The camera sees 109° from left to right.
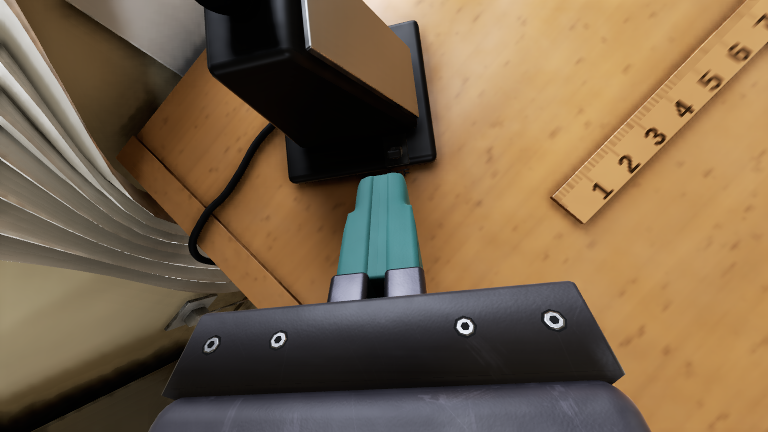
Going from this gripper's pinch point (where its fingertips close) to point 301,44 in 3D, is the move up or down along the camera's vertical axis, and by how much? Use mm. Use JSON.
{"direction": "up", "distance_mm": 69}

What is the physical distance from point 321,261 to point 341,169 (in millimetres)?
76

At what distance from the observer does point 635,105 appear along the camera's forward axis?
0.195 meters

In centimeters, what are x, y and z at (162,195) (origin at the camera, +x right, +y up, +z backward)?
(-20.0, 1.9, -24.9)

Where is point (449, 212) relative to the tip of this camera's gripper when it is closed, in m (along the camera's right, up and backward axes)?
(0.048, -0.002, -0.078)

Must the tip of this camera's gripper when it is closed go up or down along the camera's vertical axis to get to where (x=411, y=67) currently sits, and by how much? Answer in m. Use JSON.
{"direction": "up", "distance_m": 0.104}

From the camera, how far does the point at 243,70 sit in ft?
0.392

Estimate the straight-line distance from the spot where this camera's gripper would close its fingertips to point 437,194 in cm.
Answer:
9.1

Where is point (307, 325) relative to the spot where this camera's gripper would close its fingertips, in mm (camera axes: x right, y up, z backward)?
(-21, -31, 65)

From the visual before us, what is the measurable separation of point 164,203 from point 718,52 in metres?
0.438

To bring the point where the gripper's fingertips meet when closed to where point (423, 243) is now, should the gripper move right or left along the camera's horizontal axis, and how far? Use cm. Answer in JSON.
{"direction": "right", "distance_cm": 2.8}

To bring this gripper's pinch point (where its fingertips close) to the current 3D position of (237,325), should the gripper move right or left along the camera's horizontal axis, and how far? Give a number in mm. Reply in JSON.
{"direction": "left", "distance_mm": 40}

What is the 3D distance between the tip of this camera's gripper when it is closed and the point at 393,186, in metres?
0.023

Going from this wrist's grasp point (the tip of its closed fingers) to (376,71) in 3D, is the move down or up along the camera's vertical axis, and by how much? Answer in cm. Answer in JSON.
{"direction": "up", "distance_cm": 7.9}

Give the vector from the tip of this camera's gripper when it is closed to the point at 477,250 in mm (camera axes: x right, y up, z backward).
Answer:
(67, -30, -73)

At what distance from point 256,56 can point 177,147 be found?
0.639 feet

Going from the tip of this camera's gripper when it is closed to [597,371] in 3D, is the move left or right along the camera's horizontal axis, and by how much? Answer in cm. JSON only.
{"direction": "right", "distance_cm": 3.6}

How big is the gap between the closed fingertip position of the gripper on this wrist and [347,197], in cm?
9.8

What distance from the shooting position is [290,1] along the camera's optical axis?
0.385ft

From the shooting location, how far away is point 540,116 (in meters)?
0.205
